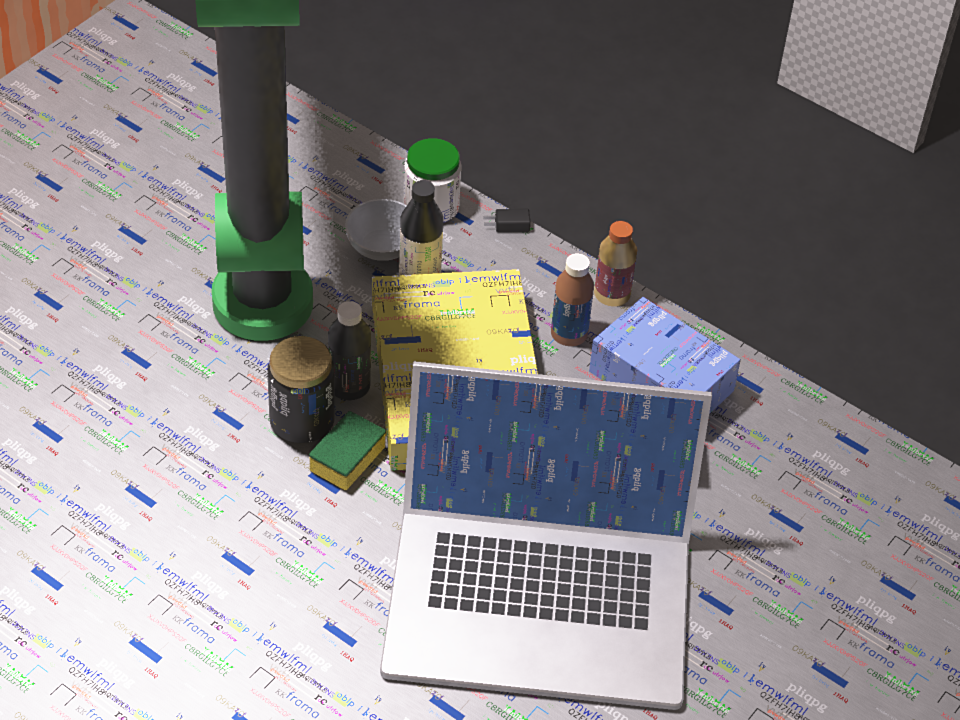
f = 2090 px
[INFO] range to the bottle at (616, 266) (m): 2.78
[INFO] range to the bowl at (376, 228) (m): 2.91
[INFO] range to the spot at (720, 303) (m): 3.78
[INFO] range to the laptop at (546, 536) (m): 2.56
[INFO] range to the jar at (301, 389) (m): 2.58
